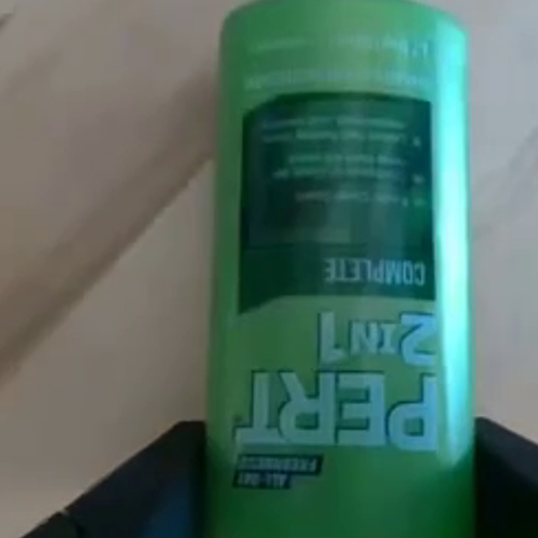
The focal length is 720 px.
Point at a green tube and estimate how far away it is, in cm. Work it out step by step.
Position in the image: (340, 303)
Edges: (210, 353), (470, 353)
Size in pixels = 470 - 210 = 260 px
Physical size ≈ 3.3 cm
Distance = focal length · physical size / size in pixels = 720 · 3.3 / 260 = 9.1 cm
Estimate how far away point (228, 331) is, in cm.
9.2
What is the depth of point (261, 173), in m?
0.092
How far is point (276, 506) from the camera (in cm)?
8.4
